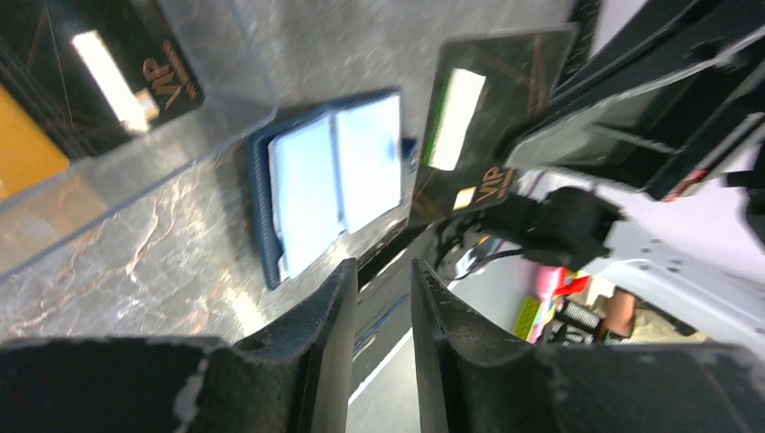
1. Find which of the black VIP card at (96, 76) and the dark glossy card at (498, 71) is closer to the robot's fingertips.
dark glossy card
